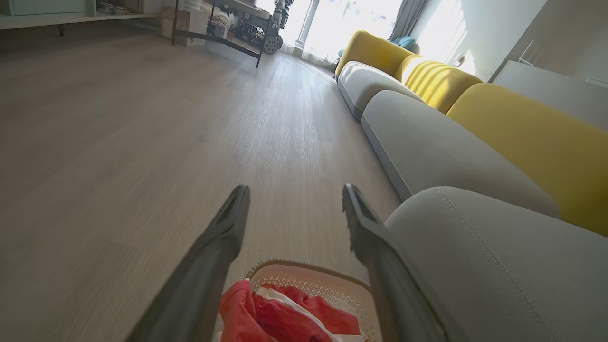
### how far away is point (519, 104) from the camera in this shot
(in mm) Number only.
1274

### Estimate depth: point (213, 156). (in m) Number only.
0.916

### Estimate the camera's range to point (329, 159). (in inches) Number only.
49.2

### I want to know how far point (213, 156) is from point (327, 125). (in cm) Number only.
95.9

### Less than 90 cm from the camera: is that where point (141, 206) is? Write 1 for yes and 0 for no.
1

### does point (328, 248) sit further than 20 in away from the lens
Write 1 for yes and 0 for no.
1

